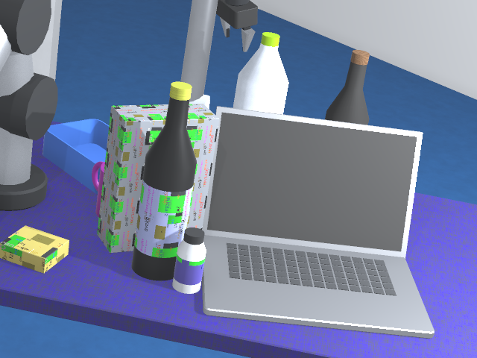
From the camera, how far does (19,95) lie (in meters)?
1.63

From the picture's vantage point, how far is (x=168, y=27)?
550.4 centimetres

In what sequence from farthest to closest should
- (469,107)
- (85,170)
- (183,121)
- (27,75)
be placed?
(469,107)
(85,170)
(27,75)
(183,121)

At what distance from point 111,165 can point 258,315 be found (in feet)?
1.07

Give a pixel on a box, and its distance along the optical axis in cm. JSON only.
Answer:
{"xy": [33, 249], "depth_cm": 154.4}

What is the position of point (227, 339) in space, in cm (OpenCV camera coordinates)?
(-1.5, 22.7, 146.4)

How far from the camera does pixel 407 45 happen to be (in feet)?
17.80

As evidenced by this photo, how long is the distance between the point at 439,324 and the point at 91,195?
2.072ft

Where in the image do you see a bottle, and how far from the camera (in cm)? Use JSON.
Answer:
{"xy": [190, 262], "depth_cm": 152.5}

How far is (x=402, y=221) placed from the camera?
5.686 feet

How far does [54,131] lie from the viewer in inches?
75.78

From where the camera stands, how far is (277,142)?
170.1 centimetres

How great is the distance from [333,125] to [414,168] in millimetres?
155

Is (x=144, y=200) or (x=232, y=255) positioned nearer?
(x=144, y=200)

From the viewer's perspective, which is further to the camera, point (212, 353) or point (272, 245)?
point (212, 353)

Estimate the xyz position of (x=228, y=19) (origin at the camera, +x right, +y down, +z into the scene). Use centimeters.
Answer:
(-2.2, -35.2, 229.3)

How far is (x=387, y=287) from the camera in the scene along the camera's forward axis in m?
1.63

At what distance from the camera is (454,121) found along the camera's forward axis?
483.5 cm

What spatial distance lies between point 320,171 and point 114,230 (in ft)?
1.17
